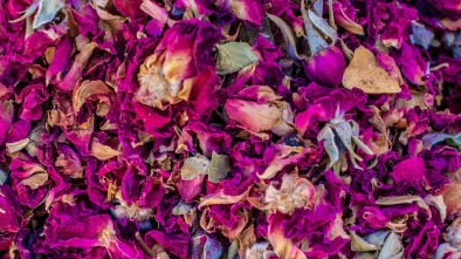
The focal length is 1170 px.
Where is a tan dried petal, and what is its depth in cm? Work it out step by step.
Position in the image: (369, 74)
Edges: (350, 62), (398, 91)
Size in the image = sqrt((398 - 350)**2 + (91 - 62)**2) = 56 px
Actual size ~ 1.6 cm
Distance from the camera = focal length * actual size / size in the image = 1170 * 1.6 / 56 = 33.4 cm
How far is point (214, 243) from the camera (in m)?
0.32
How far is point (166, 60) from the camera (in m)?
0.30
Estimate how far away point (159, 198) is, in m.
0.32
